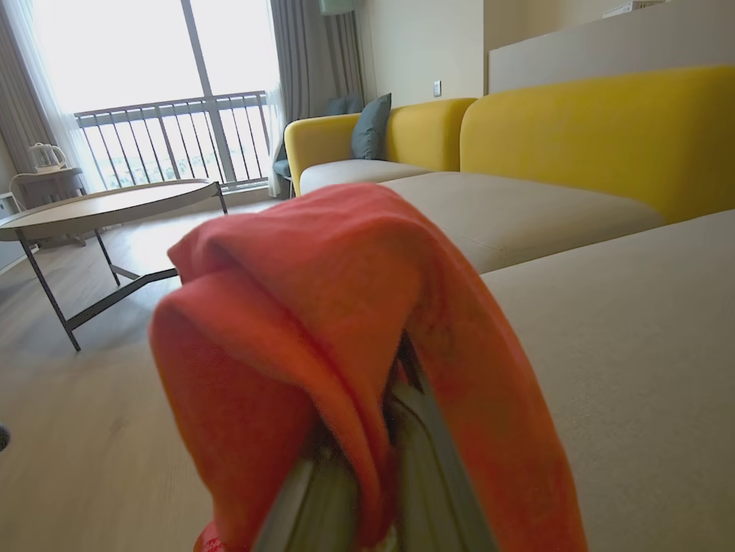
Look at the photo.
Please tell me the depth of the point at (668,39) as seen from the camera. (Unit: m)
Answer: Around 1.040 m
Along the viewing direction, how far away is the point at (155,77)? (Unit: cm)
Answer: Around 305.3 cm
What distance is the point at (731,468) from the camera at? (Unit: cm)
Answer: Around 26.4 cm
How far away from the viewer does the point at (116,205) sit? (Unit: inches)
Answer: Around 50.1 in
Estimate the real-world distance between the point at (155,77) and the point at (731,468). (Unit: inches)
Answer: Around 152.1 in
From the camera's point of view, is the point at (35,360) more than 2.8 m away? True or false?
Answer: False
